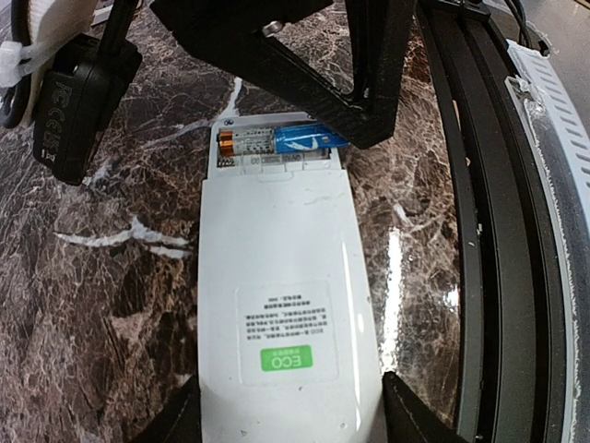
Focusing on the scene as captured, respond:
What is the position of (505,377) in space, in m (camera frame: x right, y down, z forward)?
(0.085, 0.060, 0.093)

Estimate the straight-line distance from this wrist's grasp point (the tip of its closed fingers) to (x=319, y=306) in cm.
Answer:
3.0

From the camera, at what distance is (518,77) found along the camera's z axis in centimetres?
16.0

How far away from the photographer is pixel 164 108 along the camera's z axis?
15.6 cm

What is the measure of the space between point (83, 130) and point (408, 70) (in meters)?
0.175

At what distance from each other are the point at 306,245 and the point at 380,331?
0.136ft

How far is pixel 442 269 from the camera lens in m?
0.114

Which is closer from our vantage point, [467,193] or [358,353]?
[358,353]

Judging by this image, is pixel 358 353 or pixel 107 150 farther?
pixel 107 150

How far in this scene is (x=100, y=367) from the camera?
0.098 metres

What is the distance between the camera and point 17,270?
0.115 meters

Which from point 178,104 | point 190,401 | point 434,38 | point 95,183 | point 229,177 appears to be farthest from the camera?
point 434,38

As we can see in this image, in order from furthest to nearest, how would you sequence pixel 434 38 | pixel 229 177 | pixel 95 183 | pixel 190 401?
pixel 434 38
pixel 95 183
pixel 229 177
pixel 190 401

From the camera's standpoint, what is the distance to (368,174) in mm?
134

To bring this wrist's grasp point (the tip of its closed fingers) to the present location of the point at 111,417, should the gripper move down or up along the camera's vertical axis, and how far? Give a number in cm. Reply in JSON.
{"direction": "down", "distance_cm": 1.9}

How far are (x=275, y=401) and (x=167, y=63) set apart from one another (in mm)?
195

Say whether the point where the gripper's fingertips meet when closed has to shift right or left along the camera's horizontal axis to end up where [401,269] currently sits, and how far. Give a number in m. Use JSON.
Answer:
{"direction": "right", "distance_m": 0.041}

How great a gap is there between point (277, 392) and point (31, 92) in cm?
11.3

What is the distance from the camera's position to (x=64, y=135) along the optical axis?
0.080 meters

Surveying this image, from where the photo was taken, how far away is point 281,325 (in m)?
0.090

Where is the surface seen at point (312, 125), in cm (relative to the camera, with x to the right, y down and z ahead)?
(1.0, -3.9, 12.1)

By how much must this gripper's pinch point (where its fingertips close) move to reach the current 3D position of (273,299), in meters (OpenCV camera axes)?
(-0.007, -0.031, 0.001)

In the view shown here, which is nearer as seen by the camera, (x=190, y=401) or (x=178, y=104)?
(x=190, y=401)

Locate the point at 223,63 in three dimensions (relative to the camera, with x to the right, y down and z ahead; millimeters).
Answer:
(-15, -39, 69)

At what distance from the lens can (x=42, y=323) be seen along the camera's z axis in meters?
0.105

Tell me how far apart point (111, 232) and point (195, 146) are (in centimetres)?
5.6

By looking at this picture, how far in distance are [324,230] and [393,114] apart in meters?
0.048
